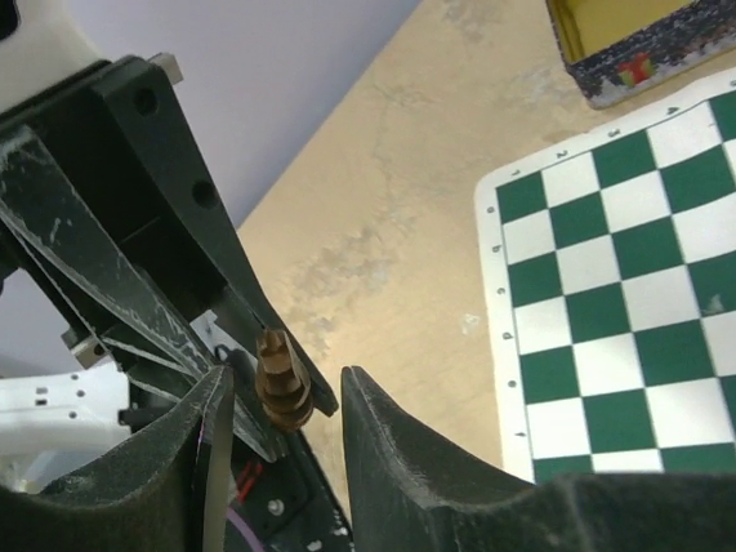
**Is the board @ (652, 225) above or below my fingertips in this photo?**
above

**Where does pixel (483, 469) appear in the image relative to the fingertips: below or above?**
below

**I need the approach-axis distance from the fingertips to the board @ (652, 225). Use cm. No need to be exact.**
~20cm

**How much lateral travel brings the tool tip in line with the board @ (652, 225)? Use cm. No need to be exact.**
right by 24cm

